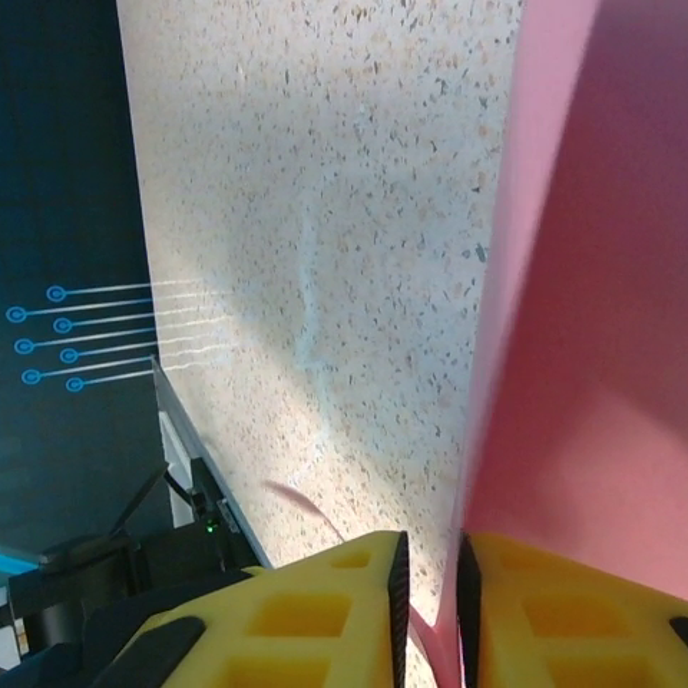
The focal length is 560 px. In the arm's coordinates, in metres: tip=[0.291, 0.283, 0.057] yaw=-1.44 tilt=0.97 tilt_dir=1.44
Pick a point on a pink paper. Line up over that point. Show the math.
Pink paper: at (675, 433)
Going straight down, the gripper lands at: (616, 478)
Gap right in the picture ≈ 0.012 m
Gap up in the picture ≈ 0.015 m
Picture right, in the arm's axes = (cos(yaw), sin(yaw)) = (cos(-1.44), sin(-1.44)) = (0.130, -0.991)
Picture up, in the arm's axes = (-sin(yaw), cos(yaw)) = (0.991, 0.130)
Move = gap right * picture right + gap up * picture up = 0.012 * (0.130, -0.991) + 0.015 * (0.991, 0.130) = (0.016, -0.010) m
New position = tip + move = (0.291, 0.283) + (0.016, -0.010) = (0.307, 0.273) m
Length of the move = sqrt(0.016^2 + (-0.010)^2) = 0.019 m
Lined up already (within 0.02 m)? 0.019 < 0.02, so yes
